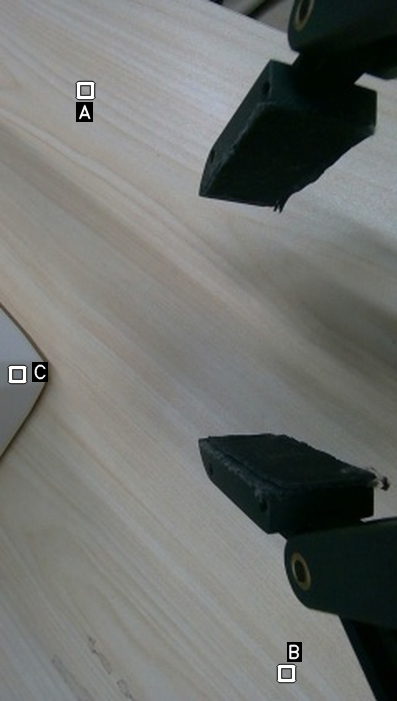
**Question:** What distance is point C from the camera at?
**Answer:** Approximately 16.2 cm.

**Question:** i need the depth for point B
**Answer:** Approximately 13.7 cm.

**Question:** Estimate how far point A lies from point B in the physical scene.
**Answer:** Approximately 27.0 cm.

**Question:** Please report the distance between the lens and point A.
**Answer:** Approximately 17.4 cm.

